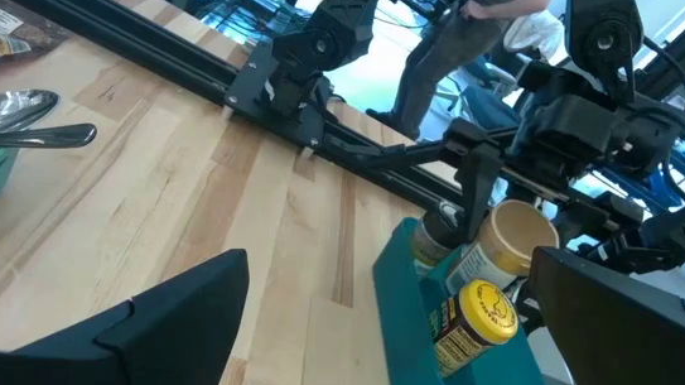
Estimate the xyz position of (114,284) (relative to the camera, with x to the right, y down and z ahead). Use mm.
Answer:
(-158, 64, 287)

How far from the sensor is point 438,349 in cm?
31.9

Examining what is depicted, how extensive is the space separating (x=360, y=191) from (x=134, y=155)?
0.27 meters

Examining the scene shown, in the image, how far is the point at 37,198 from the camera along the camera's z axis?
30.1 centimetres

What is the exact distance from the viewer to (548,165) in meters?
0.35

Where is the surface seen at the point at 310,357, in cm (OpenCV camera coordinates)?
(-2.5, 13.2, 32.6)

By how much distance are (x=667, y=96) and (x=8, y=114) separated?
62.1cm

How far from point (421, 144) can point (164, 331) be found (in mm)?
485

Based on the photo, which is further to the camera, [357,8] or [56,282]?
[357,8]

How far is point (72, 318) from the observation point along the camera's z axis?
0.26 m

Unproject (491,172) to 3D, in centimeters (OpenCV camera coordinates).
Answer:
(13.0, -1.8, 35.0)

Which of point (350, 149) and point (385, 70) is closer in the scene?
point (350, 149)

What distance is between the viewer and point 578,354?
0.280ft

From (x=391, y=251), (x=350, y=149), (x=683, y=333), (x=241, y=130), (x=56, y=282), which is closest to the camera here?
(x=683, y=333)

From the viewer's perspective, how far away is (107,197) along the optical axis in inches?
13.08

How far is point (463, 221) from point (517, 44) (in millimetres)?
3178

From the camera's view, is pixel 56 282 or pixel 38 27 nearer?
pixel 56 282

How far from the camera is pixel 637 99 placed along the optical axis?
366 millimetres

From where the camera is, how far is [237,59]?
59.2 cm

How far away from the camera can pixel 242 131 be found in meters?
0.49

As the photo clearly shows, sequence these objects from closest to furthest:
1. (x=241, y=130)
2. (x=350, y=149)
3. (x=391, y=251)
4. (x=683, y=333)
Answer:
(x=683, y=333), (x=391, y=251), (x=241, y=130), (x=350, y=149)

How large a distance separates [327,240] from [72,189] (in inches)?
9.01
